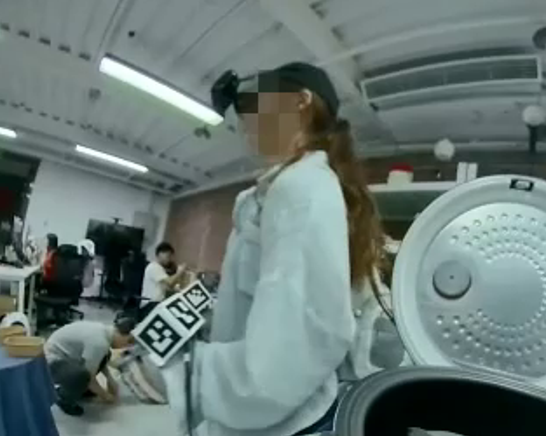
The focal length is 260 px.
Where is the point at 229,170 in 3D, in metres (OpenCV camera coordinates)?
(-0.739, -0.811, 4.804)

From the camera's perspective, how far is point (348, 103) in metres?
2.526

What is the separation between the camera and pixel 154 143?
4464 millimetres

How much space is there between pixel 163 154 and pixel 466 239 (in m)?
5.156

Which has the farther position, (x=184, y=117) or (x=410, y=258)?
(x=184, y=117)

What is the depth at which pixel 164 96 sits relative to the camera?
241.3 centimetres

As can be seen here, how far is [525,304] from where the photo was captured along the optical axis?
0.179 m

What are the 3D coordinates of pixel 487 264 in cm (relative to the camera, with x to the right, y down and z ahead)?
(22.7, 3.7, 22.0)

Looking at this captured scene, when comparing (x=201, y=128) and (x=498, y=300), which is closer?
(x=498, y=300)

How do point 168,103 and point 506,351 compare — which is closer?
point 506,351

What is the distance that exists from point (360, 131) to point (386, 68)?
90.8 cm

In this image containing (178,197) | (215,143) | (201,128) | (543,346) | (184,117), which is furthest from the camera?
(178,197)

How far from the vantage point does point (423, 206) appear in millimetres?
1728

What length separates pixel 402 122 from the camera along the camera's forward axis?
204.2 cm

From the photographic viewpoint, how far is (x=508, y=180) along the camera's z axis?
0.752 ft

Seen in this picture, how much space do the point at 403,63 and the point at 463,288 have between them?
7.242ft

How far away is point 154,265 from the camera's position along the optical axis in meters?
3.424

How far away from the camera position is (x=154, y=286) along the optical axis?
335.1 cm

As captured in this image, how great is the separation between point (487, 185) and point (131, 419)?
2.261m

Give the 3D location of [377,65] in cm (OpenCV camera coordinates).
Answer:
(72.6, -126.1, 198.4)

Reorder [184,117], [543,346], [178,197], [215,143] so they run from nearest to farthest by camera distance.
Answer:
[543,346]
[184,117]
[215,143]
[178,197]

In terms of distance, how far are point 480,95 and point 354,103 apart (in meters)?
1.197

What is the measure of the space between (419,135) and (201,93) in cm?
223.1
